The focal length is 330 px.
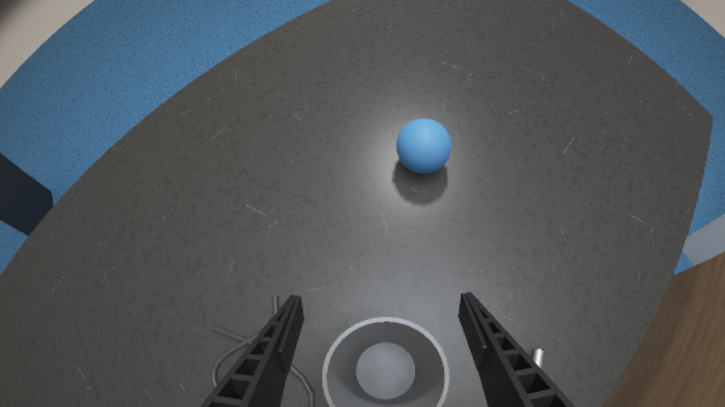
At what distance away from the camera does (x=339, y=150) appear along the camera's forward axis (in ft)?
1.216

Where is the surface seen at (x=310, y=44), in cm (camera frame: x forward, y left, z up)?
(46.0, 8.0, 24.0)

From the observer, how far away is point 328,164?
36.4 centimetres

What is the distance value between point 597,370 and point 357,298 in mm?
257

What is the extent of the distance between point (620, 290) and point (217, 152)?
498mm

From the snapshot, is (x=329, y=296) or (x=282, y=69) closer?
(x=329, y=296)

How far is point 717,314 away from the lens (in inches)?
15.13

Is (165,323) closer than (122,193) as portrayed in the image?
Yes

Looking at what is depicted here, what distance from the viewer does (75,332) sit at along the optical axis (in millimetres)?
289

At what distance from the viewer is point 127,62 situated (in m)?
1.634

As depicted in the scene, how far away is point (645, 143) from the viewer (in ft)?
1.158

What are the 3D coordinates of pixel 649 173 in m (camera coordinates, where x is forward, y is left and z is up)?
(0.332, -0.391, 0.041)

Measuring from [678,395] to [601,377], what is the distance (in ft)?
1.429

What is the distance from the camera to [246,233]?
33.4 cm

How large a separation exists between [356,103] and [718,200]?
6.258ft

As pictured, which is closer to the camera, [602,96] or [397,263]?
[397,263]

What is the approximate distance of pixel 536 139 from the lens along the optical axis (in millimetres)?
363
